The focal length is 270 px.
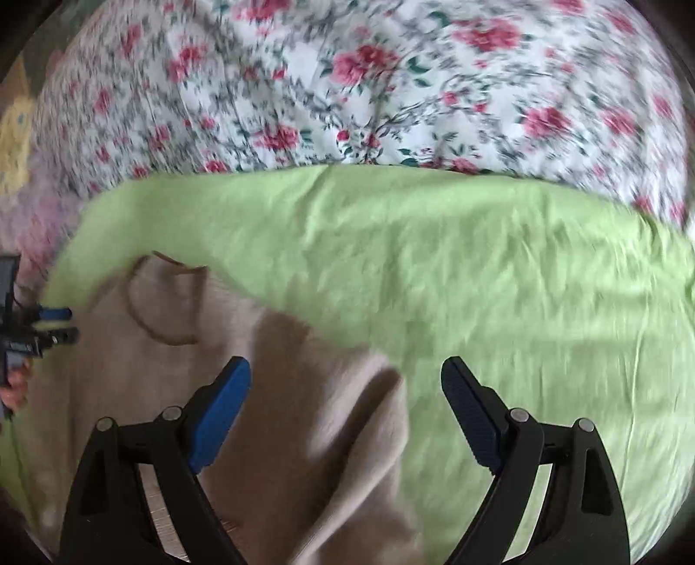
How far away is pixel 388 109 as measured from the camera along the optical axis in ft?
0.66

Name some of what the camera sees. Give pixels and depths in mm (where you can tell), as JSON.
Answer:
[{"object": "green cloth", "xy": [478, 269], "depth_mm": 198}, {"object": "pale pink fabric", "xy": [26, 234]}]

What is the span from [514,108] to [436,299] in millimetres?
197

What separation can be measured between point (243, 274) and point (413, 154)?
198mm

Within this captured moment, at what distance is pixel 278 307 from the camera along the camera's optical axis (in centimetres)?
21.2

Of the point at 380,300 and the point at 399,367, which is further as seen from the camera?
the point at 380,300

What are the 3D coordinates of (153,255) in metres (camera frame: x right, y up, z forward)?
(-0.204, 0.034, 0.229)

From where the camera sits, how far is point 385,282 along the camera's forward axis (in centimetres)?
20.9

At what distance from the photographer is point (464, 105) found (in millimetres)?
182

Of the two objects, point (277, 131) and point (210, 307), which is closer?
point (210, 307)

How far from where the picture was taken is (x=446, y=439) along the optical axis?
0.14 meters

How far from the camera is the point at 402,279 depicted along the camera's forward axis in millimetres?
207

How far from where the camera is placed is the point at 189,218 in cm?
26.2

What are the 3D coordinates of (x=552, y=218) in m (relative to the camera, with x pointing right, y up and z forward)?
(0.208, 0.069, 0.203)

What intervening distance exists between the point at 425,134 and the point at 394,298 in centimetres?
15.6

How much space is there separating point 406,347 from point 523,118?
238 millimetres

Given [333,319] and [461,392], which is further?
[333,319]

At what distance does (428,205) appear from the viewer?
0.23 metres
